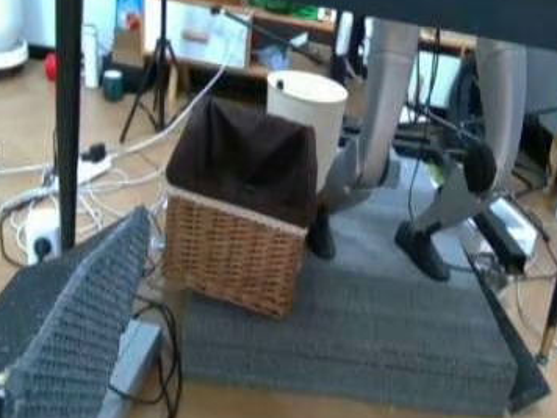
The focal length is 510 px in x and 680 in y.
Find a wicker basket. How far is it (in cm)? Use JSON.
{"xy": [229, 252], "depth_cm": 110.0}
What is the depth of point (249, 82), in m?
2.50
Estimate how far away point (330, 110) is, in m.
1.47
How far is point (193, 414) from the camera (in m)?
1.07
